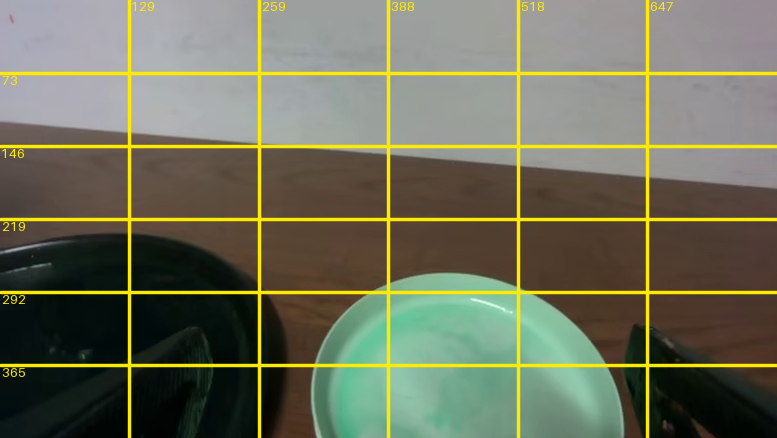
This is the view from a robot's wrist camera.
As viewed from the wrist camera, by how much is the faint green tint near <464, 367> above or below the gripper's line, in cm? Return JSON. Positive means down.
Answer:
{"down_cm": 15.3}
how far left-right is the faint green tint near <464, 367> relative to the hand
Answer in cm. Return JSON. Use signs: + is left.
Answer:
{"left_cm": -3.9}
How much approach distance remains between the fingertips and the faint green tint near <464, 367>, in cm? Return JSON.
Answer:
{"estimate_cm": 15.1}
